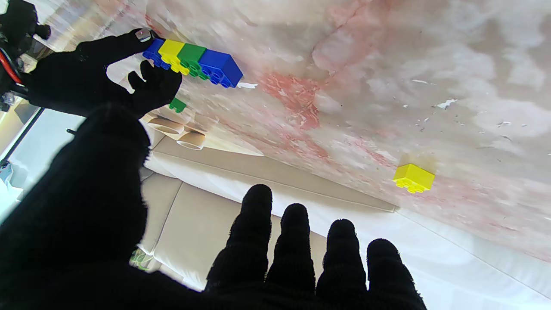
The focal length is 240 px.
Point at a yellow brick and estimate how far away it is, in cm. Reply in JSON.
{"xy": [171, 48], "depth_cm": 25.8}
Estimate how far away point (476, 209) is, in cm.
30.6
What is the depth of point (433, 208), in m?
0.381
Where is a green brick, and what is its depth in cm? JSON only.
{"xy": [190, 54], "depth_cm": 24.7}
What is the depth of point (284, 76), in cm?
22.3
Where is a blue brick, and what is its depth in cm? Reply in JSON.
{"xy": [217, 63], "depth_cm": 23.3}
